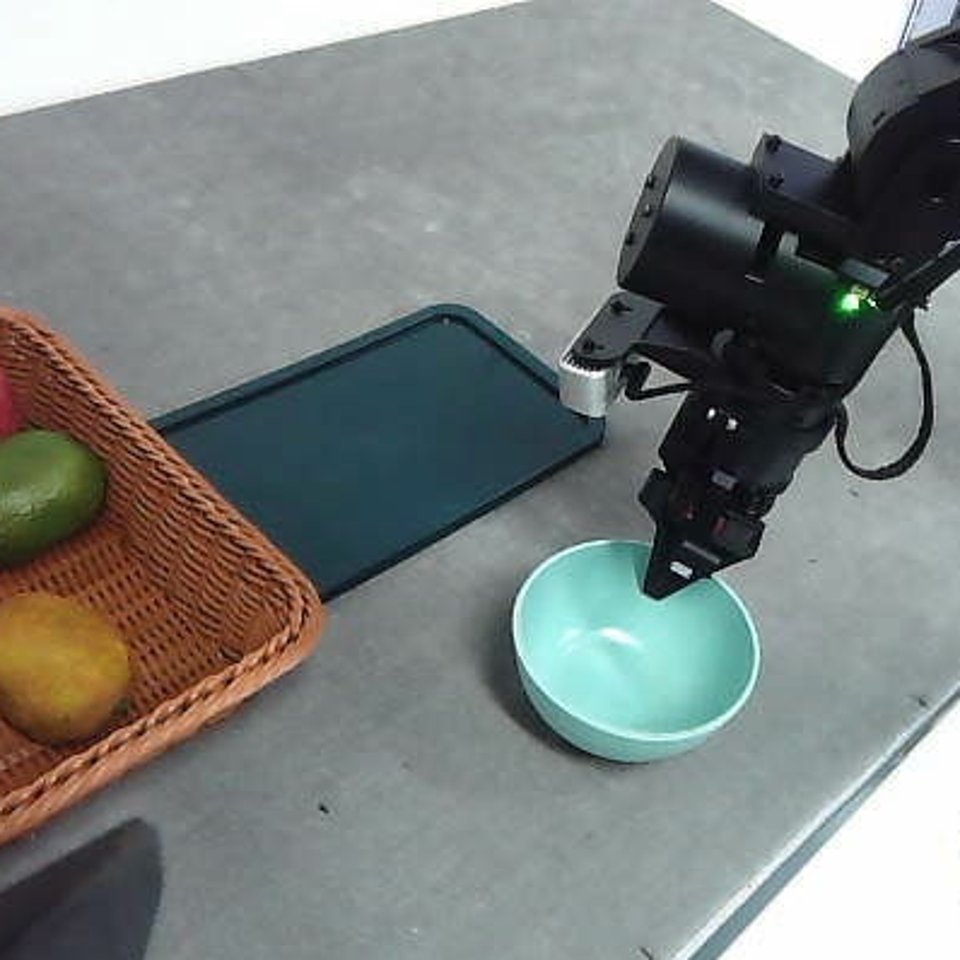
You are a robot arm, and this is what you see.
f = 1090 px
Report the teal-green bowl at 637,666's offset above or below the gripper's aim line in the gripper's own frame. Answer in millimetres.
171 millimetres down
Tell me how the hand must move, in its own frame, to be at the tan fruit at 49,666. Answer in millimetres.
218 millimetres left, then 124 millimetres down, then 313 millimetres forward
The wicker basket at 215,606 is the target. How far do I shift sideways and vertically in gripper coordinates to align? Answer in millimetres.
172 millimetres left, then 126 millimetres down
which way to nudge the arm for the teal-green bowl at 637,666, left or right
right
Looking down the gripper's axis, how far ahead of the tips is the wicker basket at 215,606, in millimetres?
385 millimetres
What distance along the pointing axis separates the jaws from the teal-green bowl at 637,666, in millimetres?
414 millimetres
